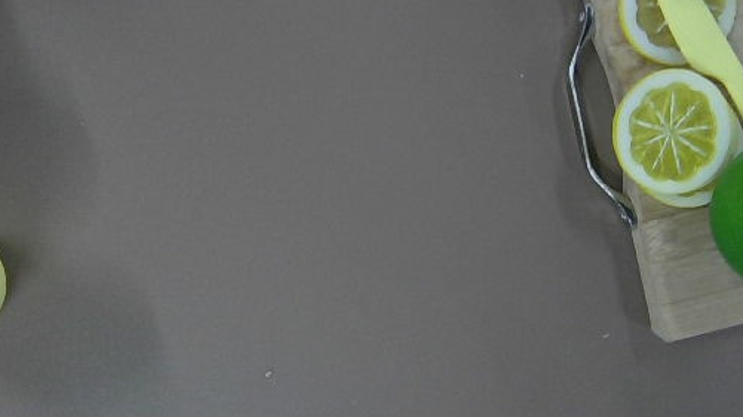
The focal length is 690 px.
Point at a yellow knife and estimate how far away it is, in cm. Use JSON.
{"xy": [703, 45], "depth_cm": 32.7}
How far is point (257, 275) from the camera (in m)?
0.342
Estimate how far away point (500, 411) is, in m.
0.357
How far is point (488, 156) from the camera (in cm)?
34.8
